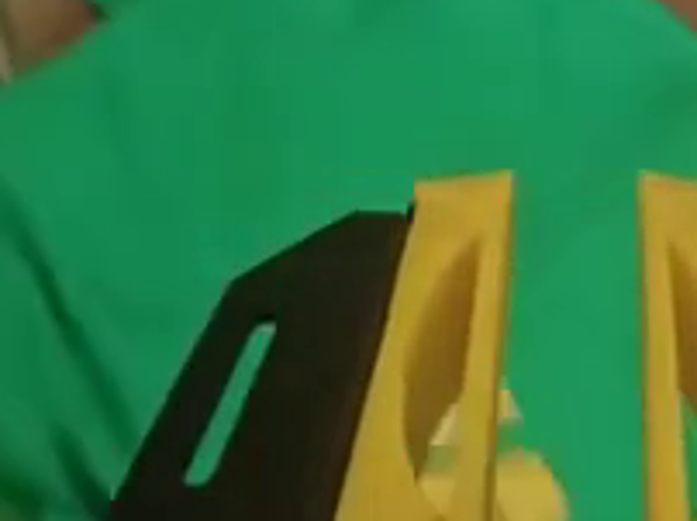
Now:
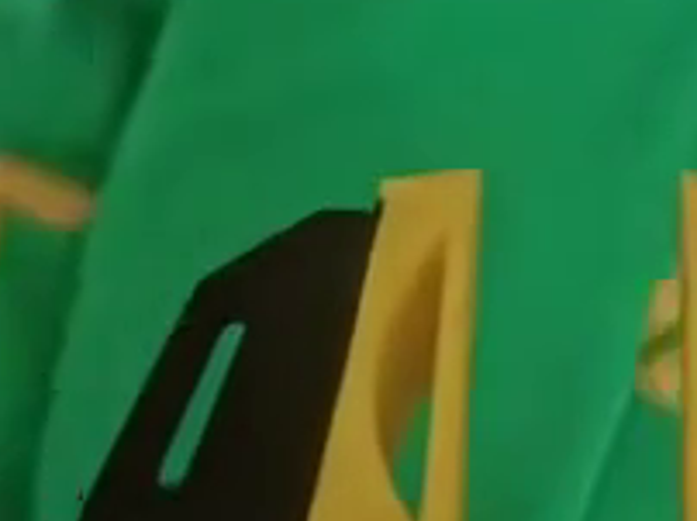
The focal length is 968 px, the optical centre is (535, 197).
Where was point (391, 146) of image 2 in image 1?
hidden
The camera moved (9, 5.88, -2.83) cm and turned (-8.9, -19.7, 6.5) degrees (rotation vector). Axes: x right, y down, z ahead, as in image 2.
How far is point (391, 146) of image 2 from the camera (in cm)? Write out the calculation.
Match in image 1: hidden, so can't triangulate
Depth ≈ 29.3 cm
